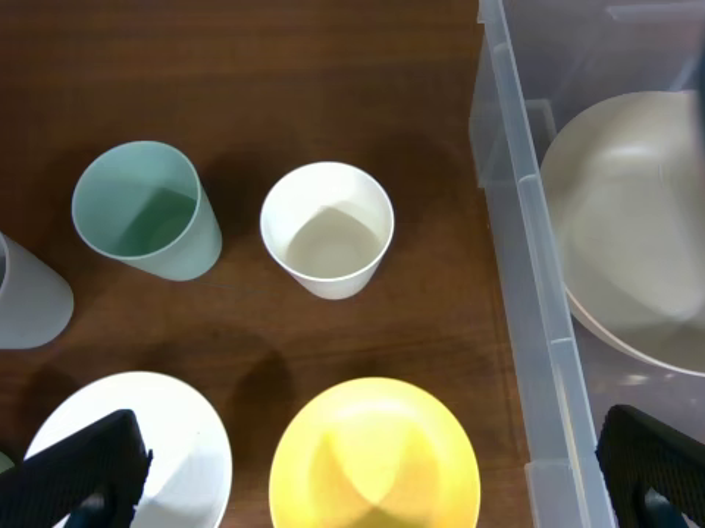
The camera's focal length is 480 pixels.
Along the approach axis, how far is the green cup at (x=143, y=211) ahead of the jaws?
around 9.9 in
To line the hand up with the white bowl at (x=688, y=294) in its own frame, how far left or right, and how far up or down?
9.1 in to the right, 4.0 in down
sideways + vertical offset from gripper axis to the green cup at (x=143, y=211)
6.6 in to the left, 1.7 in down
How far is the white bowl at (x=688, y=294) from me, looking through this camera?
around 13.9 in
